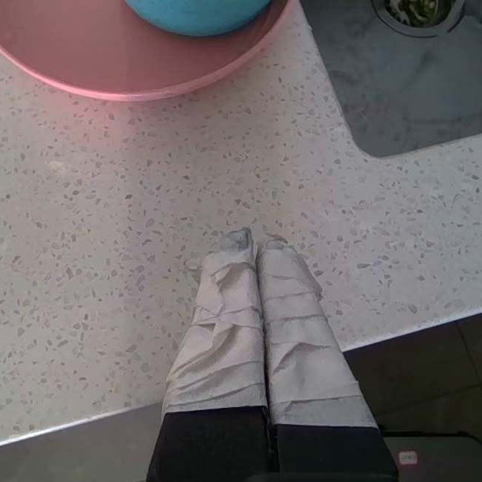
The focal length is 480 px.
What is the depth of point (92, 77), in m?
0.281
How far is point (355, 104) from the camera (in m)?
0.286
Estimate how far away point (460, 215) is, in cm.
26.8
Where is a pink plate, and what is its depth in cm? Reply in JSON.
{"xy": [80, 42], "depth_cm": 29.7}
